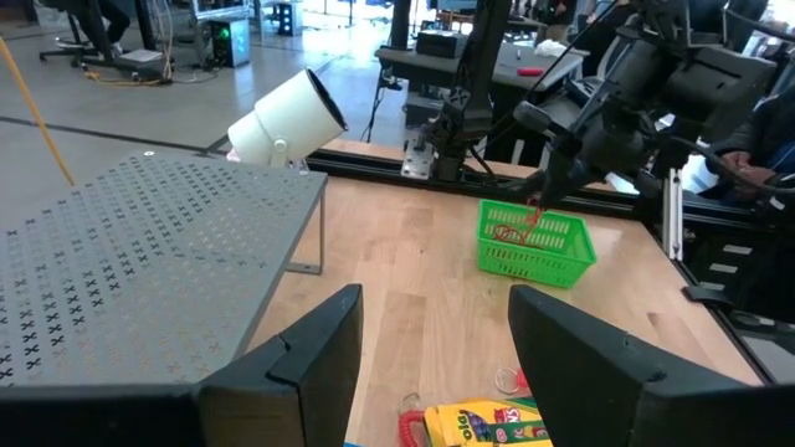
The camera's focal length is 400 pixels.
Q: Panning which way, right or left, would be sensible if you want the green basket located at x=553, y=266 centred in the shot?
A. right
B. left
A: A
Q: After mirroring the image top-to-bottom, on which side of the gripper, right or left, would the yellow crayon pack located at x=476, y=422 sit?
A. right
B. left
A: A
